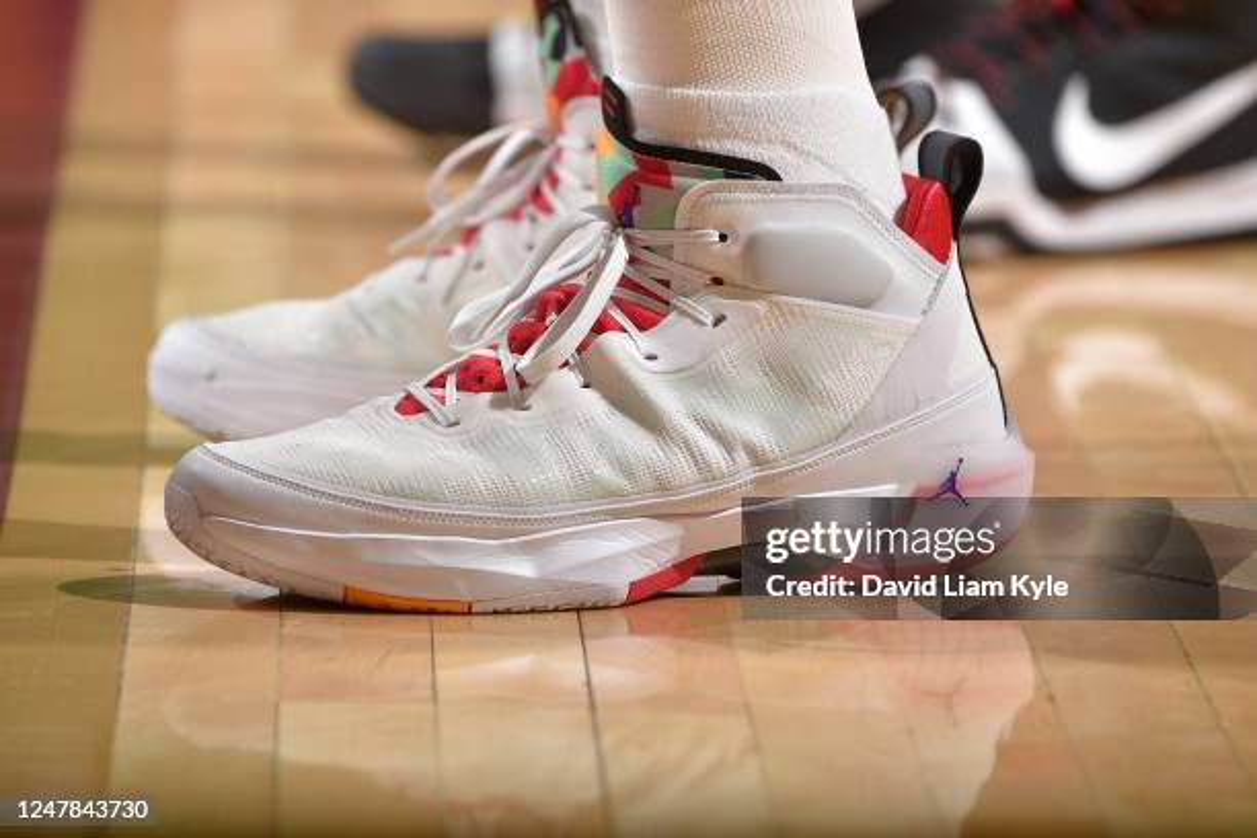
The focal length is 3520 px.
Compute the norm of the vector from the white rubber sole at (574, 547) to the white basketball sneaker at (635, 397). Use feet. Approximately 0.2 feet.
Say how far the white shoe laces at (580, 315) is from the point at (144, 645). Use feet. Approximately 0.7 feet.
What is the Euclidean distance between the point at (395, 639) and the point at (1179, 594), in feet? Approximately 1.0 feet.
Can you tell how far the point at (144, 645) is from the camera, in feet? Approximately 4.3 feet.
